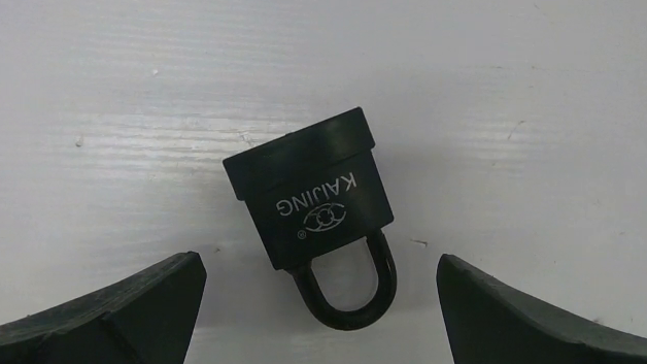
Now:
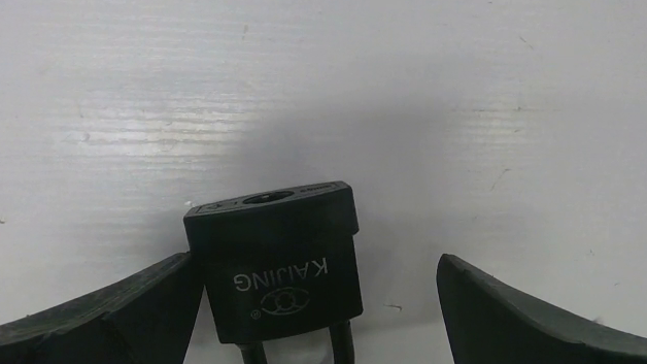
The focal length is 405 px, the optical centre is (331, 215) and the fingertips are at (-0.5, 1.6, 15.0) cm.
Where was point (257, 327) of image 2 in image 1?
[304, 246]
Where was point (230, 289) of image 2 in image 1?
[274, 216]
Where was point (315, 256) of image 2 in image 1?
[342, 171]
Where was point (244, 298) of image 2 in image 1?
[289, 222]
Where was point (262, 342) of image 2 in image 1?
[310, 263]
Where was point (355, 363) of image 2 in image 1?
[397, 273]
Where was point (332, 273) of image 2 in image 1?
[360, 186]
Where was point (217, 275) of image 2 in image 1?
[261, 206]
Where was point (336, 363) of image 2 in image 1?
[379, 275]
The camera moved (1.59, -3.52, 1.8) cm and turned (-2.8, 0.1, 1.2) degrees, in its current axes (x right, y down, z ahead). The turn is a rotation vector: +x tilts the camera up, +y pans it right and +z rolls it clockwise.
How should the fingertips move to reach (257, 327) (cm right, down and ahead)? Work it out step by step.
Match in image 1: (304, 246)
Lens distortion: small
With the camera's turn undone = (304, 246) rotated by (2.8, -0.1, -1.2) degrees = (304, 227)
Shift in y = 227 - 327 = -100 px
Pixels from centre = 227 - 215 = 12 px
Depth = (focal length × move down - pixels from centre × move ahead) / shift = (405 × (-3.52) - 12 × 1.8) / (-100) = (-1425.6 - 21.6) / (-100) = -1447.2 / (-100) = 14.5 cm
Right of the camera = (x - centre x) × depth / focal length = (257 - 331) × 14.5 / 405 = -2.6 cm
Down from the camera = (y - centre y) × depth / focal length = (327 - 215) × 14.5 / 405 = 4.0 cm
From the fingertips = (right, down, depth) - fingertips = (-2.6, 4.0, 14.5) - (-0.5, 1.6, 15.0) = (-2.1, 2.4, -0.5) cm
Between the fingers? maybe
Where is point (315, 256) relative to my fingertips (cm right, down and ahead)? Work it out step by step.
Match in image 1: (342, 171)
Lens distortion: small
With the camera's turn undone = (342, 171) rotated by (2.8, -0.1, -1.2) degrees = (340, 151)
Shift in y = 151 - 256 = -105 px
Pixels from centre = 151 - 215 = -64 px
Depth = (focal length × move down - pixels from centre × move ahead) / shift = (405 × (-3.52) - (-64) × 1.8) / (-105) = (-1425.6 - (-115.2)) / (-105) = -1310.4 / (-105) = 12.5 cm
Right of the camera = (x - centre x) × depth / focal length = (315 - 331) × 12.5 / 405 = -0.5 cm
Down from the camera = (y - centre y) × depth / focal length = (256 - 215) × 12.5 / 405 = 1.3 cm
From the fingertips = (right, down, depth) - fingertips = (-0.5, 1.3, 12.5) - (-0.5, 1.6, 15.0) = (0.0, -0.3, -2.5) cm
Between the fingers? no
